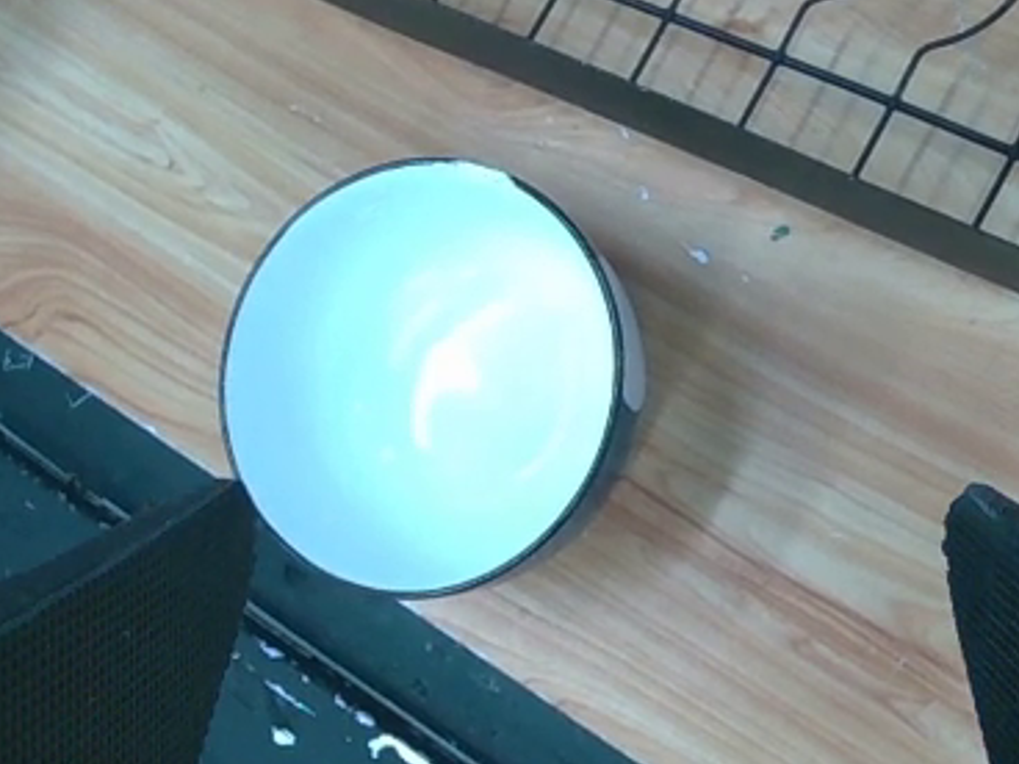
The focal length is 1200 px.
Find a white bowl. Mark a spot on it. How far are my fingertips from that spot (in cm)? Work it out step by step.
Where the fingertips would meet: pixel (595, 510), depth ≈ 14.9 cm
White bowl: pixel (436, 358), depth ≈ 35.0 cm
Ahead = object depth − fingertip depth = 35.0 − 14.9 = 20.1 cm
Right of the fingertips ≈ -5.5 cm
Down from the fingertips ≈ -1.8 cm
Straight-line distance = √(ahead² + right² + down²) = √(20.1² + (-5.5)² + (-1.8)²) = 20.9 cm
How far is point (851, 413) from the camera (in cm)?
34.3
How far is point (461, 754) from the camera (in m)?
0.36
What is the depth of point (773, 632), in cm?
34.0
